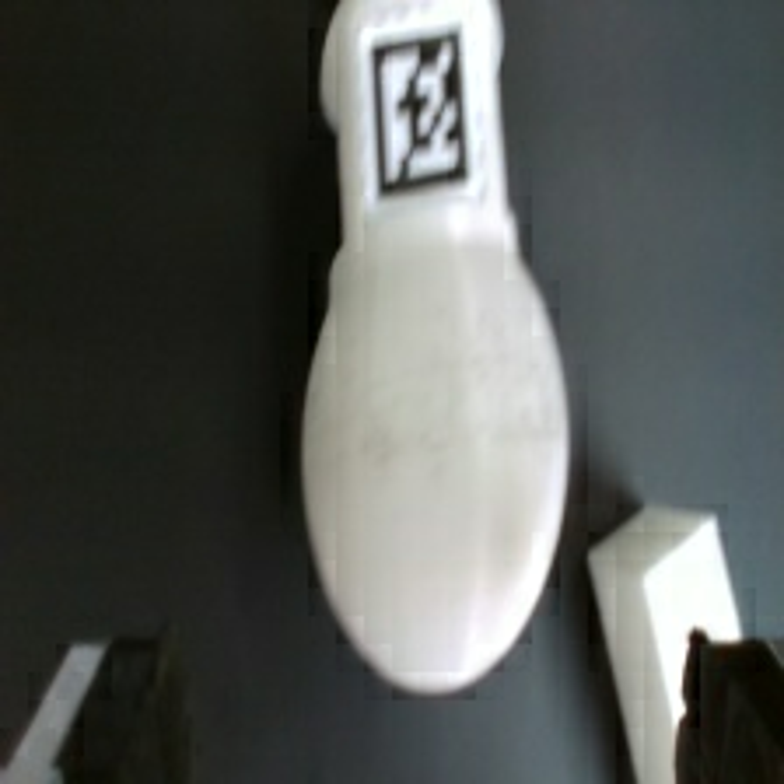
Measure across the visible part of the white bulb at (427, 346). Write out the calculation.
True span ≈ 4.9 cm
Edges: (320, 346), (554, 346)
Span in the image = 554 − 320 = 234 px
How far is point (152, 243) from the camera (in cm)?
15.3
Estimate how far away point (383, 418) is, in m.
0.104
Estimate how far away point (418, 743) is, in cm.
15.6
